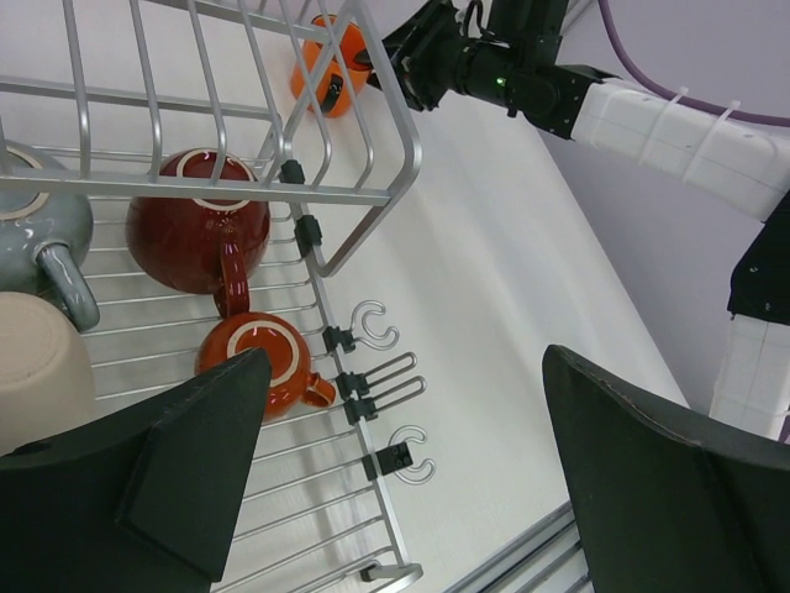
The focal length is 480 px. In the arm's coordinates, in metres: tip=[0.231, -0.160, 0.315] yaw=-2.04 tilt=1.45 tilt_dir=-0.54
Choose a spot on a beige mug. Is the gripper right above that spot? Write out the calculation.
Beige mug: at (37, 371)
Where the gripper would land: (218, 500)
Gap right in the picture ≈ -0.118 m
Gap up in the picture ≈ 0.027 m
Picture right, in the arm's axes = (cos(yaw), sin(yaw)) = (cos(-2.04), sin(-2.04)) = (-0.452, -0.892)
Picture up, in the arm's axes = (-sin(yaw), cos(yaw)) = (0.892, -0.452)
Move = gap right × picture right + gap up × picture up = -0.118 × (-0.452, -0.892) + 0.027 × (0.892, -0.452) = (0.077, 0.093) m
Goal = tip + move = (0.231, -0.160) + (0.077, 0.093) = (0.308, -0.067) m
Length of the move = √(0.077² + 0.093²) = 0.121 m
Lined up (within 0.02 m)? 0.121 ≥ 0.02, so no
